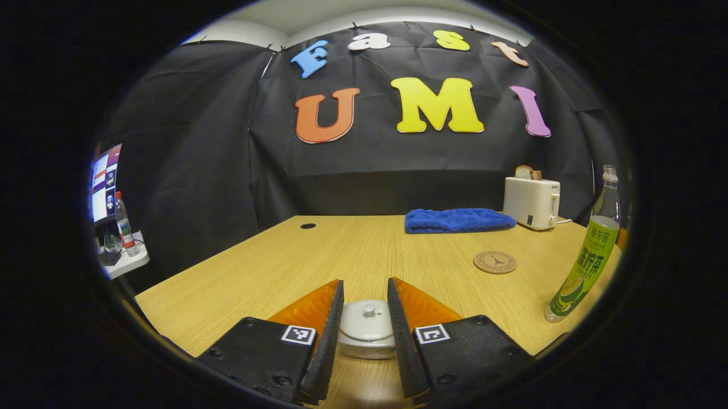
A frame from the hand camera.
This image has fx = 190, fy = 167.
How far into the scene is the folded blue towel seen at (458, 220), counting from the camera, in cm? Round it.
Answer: 43 cm
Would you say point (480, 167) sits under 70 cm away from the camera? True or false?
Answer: true
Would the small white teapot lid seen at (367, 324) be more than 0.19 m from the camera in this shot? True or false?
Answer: false
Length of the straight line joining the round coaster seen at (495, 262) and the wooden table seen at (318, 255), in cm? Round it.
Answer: 33 cm
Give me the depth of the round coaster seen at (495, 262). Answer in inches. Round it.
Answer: 9 in
